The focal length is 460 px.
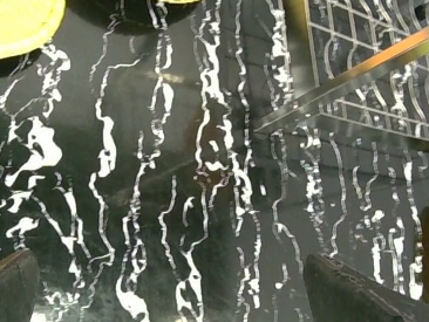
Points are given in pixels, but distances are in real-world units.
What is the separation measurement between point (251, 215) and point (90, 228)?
0.166m

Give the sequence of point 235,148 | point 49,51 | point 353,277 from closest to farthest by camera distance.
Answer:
point 353,277 → point 49,51 → point 235,148

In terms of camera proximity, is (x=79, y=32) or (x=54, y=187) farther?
(x=79, y=32)

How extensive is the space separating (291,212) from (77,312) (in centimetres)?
24.6

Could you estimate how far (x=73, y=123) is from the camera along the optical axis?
0.364m

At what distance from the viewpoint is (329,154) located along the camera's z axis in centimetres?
54.1

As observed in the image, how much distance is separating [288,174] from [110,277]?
0.230 metres

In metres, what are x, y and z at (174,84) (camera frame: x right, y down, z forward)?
(-0.039, -0.071, 0.435)

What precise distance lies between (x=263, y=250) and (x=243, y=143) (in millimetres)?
108

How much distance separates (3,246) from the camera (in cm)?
30.6

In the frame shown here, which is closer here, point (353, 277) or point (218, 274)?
point (353, 277)

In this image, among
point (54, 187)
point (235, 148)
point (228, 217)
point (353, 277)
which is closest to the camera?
point (353, 277)

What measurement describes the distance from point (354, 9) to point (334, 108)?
0.170 m

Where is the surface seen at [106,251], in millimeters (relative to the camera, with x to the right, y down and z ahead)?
(-85, 71, 350)

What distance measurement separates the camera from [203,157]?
0.433 meters

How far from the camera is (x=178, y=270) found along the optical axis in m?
0.384

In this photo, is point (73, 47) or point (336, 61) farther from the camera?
point (336, 61)

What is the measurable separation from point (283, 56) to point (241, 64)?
68 mm

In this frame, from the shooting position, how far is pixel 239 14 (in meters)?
0.516

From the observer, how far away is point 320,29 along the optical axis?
1.951 ft

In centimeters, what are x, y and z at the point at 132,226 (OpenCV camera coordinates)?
(-6.7, 5.4, 37.0)

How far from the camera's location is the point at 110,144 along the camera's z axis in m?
0.379

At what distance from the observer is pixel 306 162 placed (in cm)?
51.6
